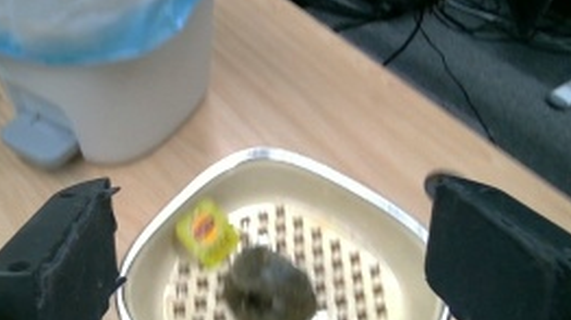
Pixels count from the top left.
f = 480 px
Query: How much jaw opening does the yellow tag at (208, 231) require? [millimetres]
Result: 30 mm
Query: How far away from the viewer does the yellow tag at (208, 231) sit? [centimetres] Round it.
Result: 25 cm
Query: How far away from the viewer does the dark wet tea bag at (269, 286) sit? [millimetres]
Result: 242 mm
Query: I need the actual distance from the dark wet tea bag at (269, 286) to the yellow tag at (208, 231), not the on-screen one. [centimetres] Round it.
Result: 4 cm
